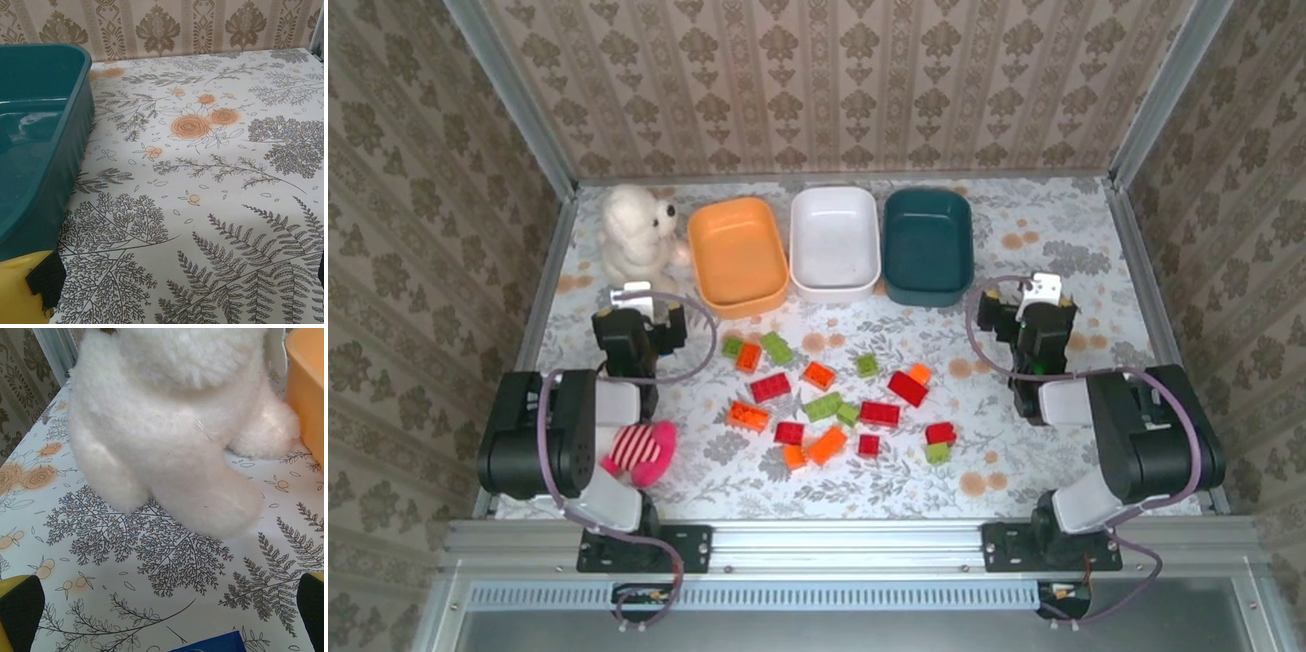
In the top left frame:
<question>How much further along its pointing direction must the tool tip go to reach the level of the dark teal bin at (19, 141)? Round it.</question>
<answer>17 cm</answer>
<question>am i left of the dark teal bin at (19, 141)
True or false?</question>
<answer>False</answer>
